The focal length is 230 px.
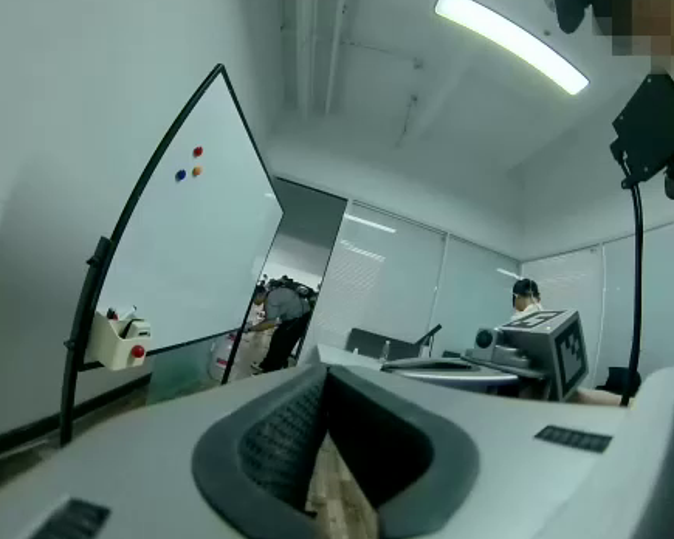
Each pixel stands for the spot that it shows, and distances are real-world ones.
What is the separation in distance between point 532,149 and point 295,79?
3.04 metres

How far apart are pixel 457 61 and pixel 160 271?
2549mm

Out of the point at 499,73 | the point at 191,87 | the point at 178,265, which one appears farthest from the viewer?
the point at 499,73

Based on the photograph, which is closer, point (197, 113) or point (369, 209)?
point (197, 113)

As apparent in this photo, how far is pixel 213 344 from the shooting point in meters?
2.20

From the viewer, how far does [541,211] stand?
8.010 ft

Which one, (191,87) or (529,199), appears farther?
(529,199)

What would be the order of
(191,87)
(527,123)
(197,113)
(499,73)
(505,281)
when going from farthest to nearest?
(505,281) > (527,123) > (499,73) > (191,87) > (197,113)

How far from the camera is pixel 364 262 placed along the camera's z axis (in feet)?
7.92

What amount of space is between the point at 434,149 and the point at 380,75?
118.1 cm

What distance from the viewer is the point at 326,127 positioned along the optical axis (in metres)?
2.53

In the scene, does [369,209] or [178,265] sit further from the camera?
[369,209]

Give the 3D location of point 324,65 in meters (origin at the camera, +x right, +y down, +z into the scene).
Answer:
(-0.118, -2.183, 1.976)

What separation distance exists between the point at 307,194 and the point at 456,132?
2.04m

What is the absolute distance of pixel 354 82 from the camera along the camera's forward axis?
7.110 feet

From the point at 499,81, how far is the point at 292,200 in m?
2.64

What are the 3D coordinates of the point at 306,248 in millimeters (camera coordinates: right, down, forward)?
(-386, -259, 2877)

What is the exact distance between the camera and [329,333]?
229.0 cm

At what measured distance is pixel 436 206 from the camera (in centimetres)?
259.2

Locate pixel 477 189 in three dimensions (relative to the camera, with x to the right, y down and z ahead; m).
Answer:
(1.862, -1.017, 2.704)

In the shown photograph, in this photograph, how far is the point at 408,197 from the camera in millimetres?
2560

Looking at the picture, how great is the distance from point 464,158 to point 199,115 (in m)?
3.25

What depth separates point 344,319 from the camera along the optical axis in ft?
7.62
